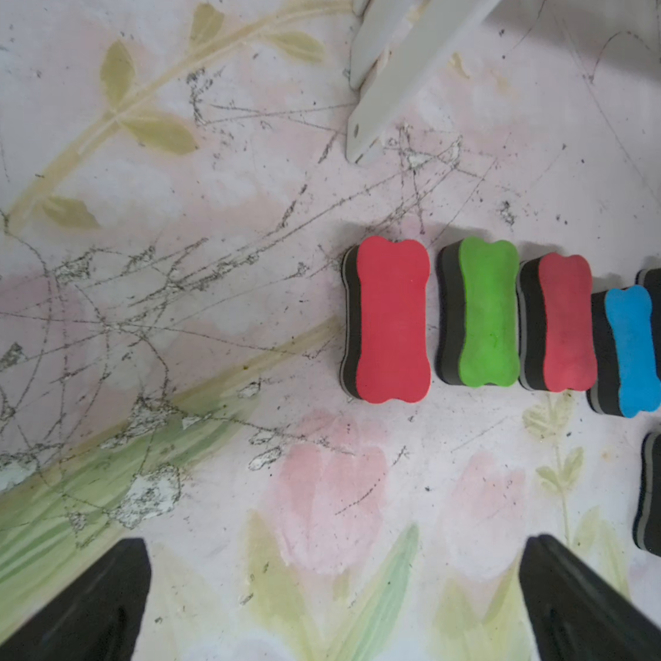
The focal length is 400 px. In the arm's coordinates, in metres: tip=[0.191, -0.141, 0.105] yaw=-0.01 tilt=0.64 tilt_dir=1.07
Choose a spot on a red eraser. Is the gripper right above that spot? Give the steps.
Red eraser: pixel (391, 265)
Spot straight below the gripper: (270, 470)
Offset right in the image ≈ 0.051 m
Offset up in the image ≈ 0.088 m
Image right, in the arm's axes = (cos(yaw), sin(yaw)) = (cos(-0.01), sin(-0.01)) = (1.000, -0.010)
Image up, in the arm's axes = (-sin(yaw), cos(yaw)) = (0.010, 1.000)
Move = offset right × image right + offset up × image up = 0.051 × (1.000, -0.010) + 0.088 × (0.010, 1.000) = (0.052, 0.087) m
Goal = tip + move = (0.191, -0.141) + (0.052, 0.087) = (0.243, -0.054) m
Length of the move = √(0.052² + 0.087²) = 0.101 m
Lined up (within 0.02 m)? 0.101 ≥ 0.02, so no
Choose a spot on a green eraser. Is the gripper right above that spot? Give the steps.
Green eraser: pixel (478, 267)
Spot straight below the gripper: (270, 470)
Offset right in the image ≈ 0.099 m
Offset up in the image ≈ 0.091 m
Image right, in the arm's axes = (cos(yaw), sin(yaw)) = (cos(-0.01), sin(-0.01)) = (1.000, -0.010)
Image up, in the arm's axes = (-sin(yaw), cos(yaw)) = (0.010, 1.000)
Move = offset right × image right + offset up × image up = 0.099 × (1.000, -0.010) + 0.091 × (0.010, 1.000) = (0.100, 0.090) m
Goal = tip + move = (0.191, -0.141) + (0.100, 0.090) = (0.291, -0.051) m
Length of the move = √(0.100² + 0.090²) = 0.135 m
Lined up (within 0.02 m)? 0.135 ≥ 0.02, so no
